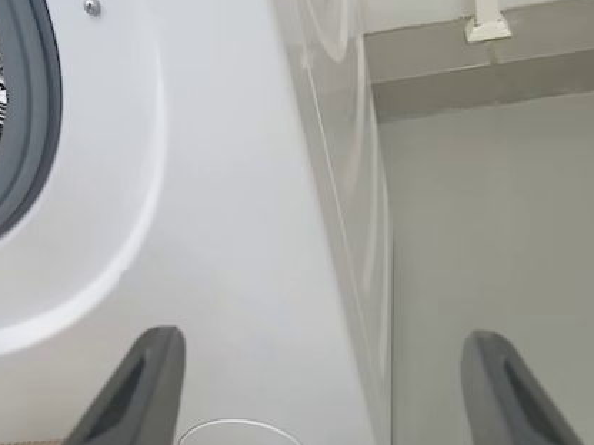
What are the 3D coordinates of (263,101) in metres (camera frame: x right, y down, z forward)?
(-0.017, -0.061, 0.359)

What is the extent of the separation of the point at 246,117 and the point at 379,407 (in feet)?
0.899

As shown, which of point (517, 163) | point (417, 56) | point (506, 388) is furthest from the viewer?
point (417, 56)

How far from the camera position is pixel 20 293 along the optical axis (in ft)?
1.574

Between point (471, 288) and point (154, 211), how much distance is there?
1.461 ft

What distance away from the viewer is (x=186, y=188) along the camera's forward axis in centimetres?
39.6

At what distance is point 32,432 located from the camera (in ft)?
1.772

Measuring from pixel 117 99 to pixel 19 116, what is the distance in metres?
0.059

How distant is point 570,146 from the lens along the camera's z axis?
954 millimetres

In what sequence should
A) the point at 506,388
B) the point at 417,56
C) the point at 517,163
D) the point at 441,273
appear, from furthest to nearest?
the point at 417,56 > the point at 517,163 > the point at 441,273 > the point at 506,388

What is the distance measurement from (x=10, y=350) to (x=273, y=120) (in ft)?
0.874

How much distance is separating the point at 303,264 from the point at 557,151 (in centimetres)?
64.7

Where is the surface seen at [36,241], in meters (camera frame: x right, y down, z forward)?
(-0.169, 0.013, 0.455)

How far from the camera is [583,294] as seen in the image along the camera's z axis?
714mm

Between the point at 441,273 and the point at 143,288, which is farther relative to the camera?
the point at 441,273

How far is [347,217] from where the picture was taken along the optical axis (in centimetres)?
45.4

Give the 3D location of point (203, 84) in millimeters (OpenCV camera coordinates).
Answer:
(-48, -69, 357)

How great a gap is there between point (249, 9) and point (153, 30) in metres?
0.056

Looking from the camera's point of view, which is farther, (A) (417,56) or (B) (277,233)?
(A) (417,56)

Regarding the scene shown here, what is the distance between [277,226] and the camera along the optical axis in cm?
40.3

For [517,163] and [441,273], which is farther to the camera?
[517,163]

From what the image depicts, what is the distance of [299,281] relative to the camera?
42.4 cm

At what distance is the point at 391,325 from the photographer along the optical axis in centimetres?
71.5
